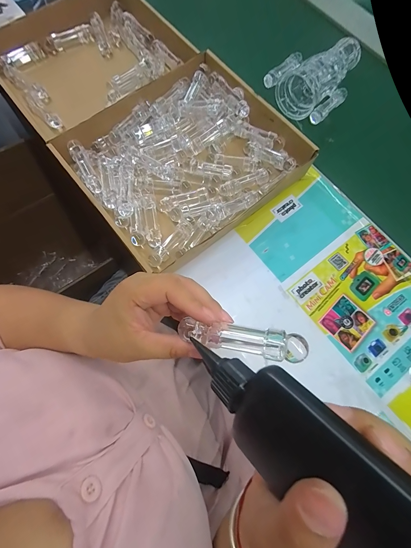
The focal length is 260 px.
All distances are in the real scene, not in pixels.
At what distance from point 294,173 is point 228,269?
17.5cm

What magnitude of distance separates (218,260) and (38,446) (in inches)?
11.64

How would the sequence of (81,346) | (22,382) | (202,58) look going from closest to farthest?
(22,382), (81,346), (202,58)

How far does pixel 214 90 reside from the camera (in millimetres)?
455

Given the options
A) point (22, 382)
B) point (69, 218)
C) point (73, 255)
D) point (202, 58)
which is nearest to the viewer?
point (22, 382)

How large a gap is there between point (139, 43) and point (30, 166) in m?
0.43

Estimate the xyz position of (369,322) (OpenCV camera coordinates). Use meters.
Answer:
(0.240, 0.071, 0.377)

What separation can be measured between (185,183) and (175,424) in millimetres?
349

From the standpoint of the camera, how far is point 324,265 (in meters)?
0.40

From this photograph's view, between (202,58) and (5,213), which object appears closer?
(202,58)

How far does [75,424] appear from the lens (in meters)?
0.21

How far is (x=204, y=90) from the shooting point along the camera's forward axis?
456mm

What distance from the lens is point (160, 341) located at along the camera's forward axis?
8.12 inches

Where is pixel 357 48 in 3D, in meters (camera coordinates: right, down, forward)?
(0.279, -0.414, 0.475)

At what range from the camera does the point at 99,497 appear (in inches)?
7.31

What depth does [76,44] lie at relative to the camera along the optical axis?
1.655 feet

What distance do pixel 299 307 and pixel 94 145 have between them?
418 mm

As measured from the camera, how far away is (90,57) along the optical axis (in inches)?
20.45

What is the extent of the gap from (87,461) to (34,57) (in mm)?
671

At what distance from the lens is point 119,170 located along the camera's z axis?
412mm

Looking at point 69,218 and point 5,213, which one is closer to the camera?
point 5,213

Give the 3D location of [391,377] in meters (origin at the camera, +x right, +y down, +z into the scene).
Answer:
(0.258, 0.143, 0.358)

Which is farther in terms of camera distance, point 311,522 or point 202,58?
point 202,58
